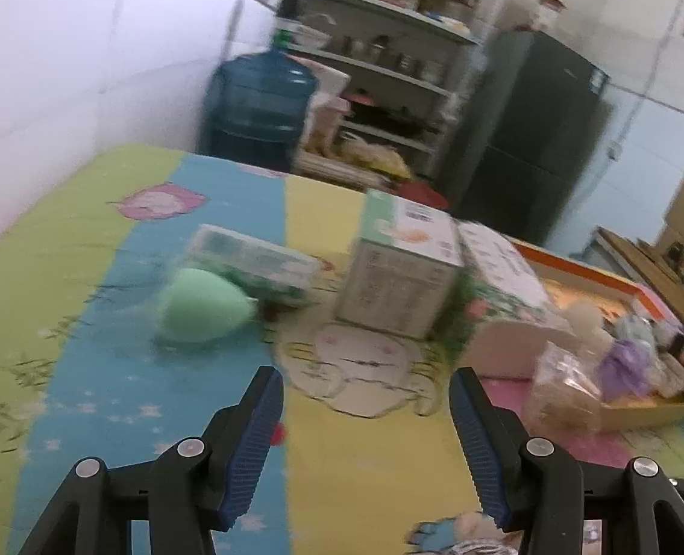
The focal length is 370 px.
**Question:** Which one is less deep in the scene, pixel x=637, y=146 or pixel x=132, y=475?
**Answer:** Pixel x=132, y=475.

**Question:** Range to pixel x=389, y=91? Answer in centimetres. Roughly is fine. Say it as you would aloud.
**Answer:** Two hundred two centimetres.

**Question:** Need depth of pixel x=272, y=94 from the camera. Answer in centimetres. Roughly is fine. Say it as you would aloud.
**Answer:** Eighty-six centimetres.

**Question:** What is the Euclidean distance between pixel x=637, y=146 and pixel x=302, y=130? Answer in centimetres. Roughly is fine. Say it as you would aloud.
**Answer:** One hundred eighty-one centimetres.

